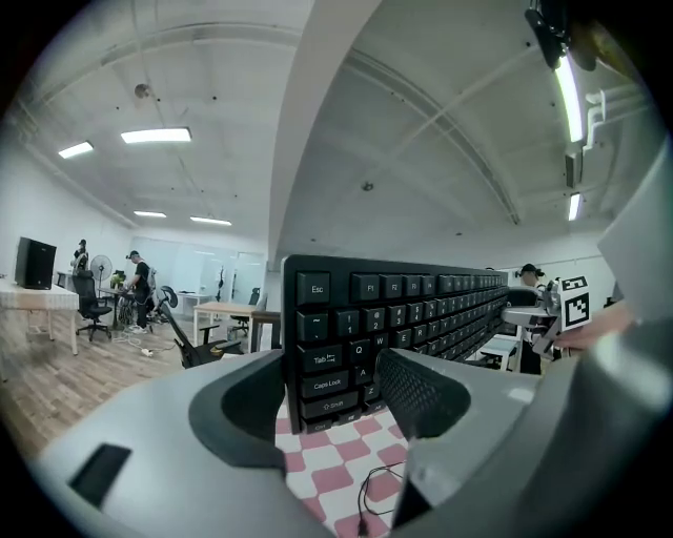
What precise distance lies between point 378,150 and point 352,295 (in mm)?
3006

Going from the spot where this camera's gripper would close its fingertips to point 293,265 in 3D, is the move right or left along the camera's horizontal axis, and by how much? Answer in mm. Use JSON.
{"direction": "left", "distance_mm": 29}

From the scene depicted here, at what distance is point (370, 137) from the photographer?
199.7 cm

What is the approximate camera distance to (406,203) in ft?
11.190

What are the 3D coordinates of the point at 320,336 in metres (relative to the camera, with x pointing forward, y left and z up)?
(0.079, 0.008, -0.035)

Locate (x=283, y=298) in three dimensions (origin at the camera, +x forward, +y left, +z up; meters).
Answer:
(0.078, 0.026, -0.014)

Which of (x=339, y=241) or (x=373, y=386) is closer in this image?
(x=373, y=386)

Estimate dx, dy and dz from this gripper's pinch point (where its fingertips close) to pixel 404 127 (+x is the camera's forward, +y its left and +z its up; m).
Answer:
(1.648, -0.996, 2.145)

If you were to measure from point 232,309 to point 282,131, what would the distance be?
2623 millimetres

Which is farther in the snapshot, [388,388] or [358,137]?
[358,137]

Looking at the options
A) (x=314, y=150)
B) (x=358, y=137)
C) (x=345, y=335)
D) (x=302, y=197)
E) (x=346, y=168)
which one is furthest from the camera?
(x=302, y=197)

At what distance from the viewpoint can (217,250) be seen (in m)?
4.606

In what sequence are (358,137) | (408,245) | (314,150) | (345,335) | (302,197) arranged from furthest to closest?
(408,245), (302,197), (314,150), (358,137), (345,335)

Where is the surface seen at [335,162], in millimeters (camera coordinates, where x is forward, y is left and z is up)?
(2513, -8, 1923)

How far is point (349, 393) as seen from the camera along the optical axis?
0.292 feet

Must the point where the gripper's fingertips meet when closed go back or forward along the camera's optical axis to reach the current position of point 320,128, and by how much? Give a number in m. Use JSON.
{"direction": "forward", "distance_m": 1.777}

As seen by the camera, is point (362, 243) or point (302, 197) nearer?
point (302, 197)

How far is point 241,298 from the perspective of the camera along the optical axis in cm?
477.8

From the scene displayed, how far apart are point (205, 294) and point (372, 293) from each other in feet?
19.106

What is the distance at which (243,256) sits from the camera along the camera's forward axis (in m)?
5.024

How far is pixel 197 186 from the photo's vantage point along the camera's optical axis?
323.0cm

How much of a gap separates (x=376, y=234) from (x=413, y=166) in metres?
2.551

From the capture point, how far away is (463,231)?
4185 millimetres

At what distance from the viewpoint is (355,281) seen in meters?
0.090

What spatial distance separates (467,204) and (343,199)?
10.087 feet

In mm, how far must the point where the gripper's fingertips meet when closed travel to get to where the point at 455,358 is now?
113

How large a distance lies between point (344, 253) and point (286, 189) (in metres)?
4.848
